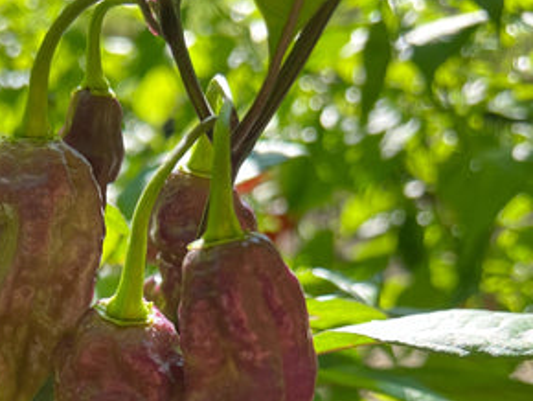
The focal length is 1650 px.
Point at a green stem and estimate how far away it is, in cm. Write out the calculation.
Position in the image: (140, 234)
Endpoints: (116, 320), (208, 118)
Span in pixels = sqrt((208 - 116)**2 + (320 - 118)**2) = 222 px
True span ~ 4.3 cm
Distance from the camera = focal length * true span / span in pixels = 1650 * 4.3 / 222 = 32.0 cm
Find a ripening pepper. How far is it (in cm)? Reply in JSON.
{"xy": [241, 332], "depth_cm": 30.9}
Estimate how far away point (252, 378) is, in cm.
31.2
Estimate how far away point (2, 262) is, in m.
0.315
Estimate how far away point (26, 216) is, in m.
0.311
